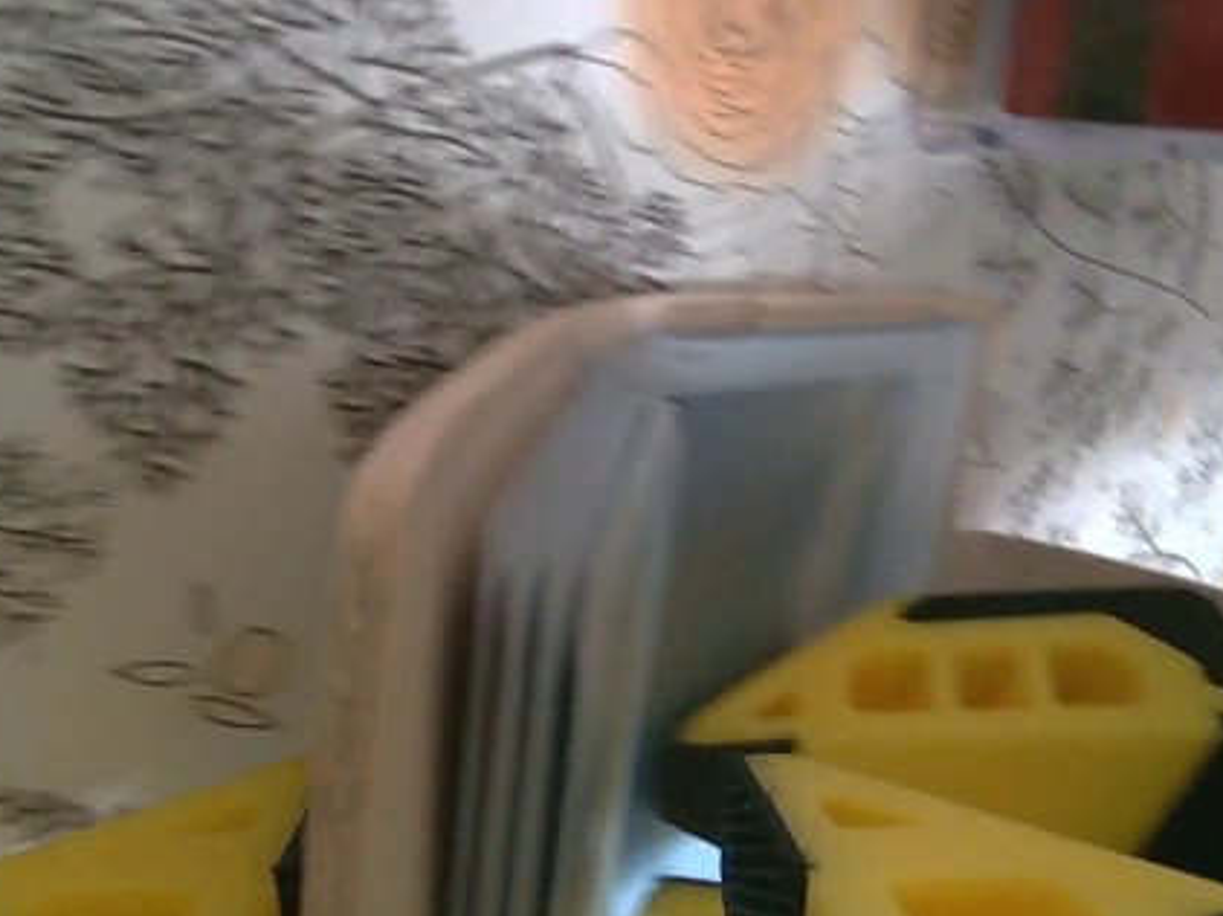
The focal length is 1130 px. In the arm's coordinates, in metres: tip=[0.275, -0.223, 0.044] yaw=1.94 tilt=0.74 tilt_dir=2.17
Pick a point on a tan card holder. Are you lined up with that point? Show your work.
Tan card holder: at (459, 656)
Spot straight below the gripper: (534, 799)
Gap right in the picture ≈ -0.003 m
Gap up in the picture ≈ 0.012 m
Picture right, in the arm's axes = (cos(yaw), sin(yaw)) = (cos(1.94), sin(1.94)) = (-0.361, 0.933)
Picture up, in the arm's axes = (-sin(yaw), cos(yaw)) = (-0.933, -0.361)
Move = gap right × picture right + gap up × picture up = -0.003 × (-0.361, 0.933) + 0.012 × (-0.933, -0.361) = (-0.010, -0.007) m
New position = tip + move = (0.275, -0.223) + (-0.010, -0.007) = (0.265, -0.230) m
Distance to move = √((-0.010)² + (-0.007)²) = 0.012 m
Lined up (within 0.02 m)? 0.012 < 0.02, so yes
